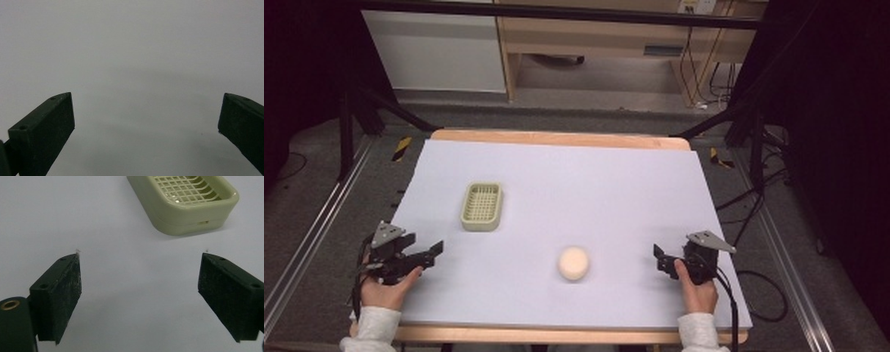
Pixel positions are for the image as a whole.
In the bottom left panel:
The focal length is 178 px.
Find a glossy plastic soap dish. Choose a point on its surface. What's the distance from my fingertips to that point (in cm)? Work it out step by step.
Where the fingertips would meet: at (136, 266), depth ≈ 11.4 cm
Glossy plastic soap dish: at (180, 193), depth ≈ 19.6 cm
Ahead = object depth - fingertip depth = 19.6 - 11.4 = 8.2 cm
Right of the fingertips ≈ 5.6 cm
Down from the fingertips ≈ -7.5 cm
Distance = √(ahead² + right² + down²) = √(8.2² + 5.6² + (-7.5)²) = 12.4 cm
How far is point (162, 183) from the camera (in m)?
0.20
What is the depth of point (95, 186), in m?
0.21
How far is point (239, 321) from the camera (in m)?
0.07
